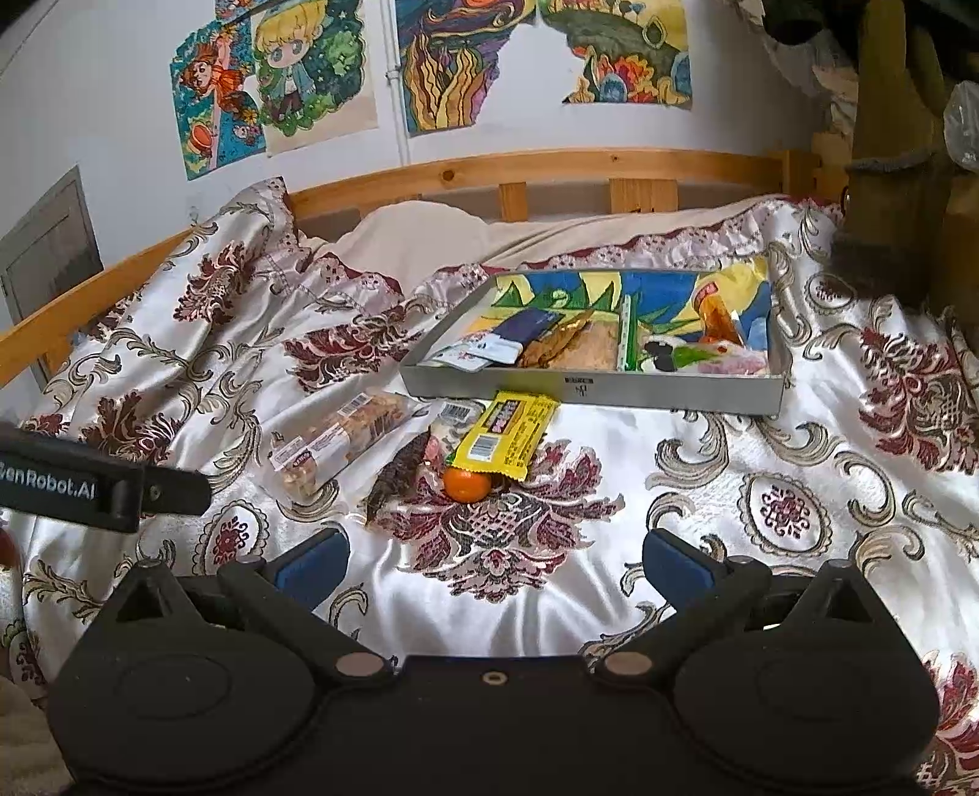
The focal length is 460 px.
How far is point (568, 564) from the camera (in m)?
0.260
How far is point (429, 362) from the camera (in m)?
0.438
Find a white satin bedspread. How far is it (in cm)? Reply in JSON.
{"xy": [861, 471], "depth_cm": 25.4}
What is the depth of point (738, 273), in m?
0.463
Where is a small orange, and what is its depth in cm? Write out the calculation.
Location: (467, 487)
Edges: (443, 482), (490, 491)
Size in the image = sqrt((490 - 443)^2 + (491 - 482)^2) = 48 px
Actual size ≈ 3.4 cm
Depth = focal length * actual size / size in the image = 460 * 3.4 / 48 = 32.6 cm
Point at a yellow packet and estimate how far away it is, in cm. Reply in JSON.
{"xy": [501, 443], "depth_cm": 32.3}
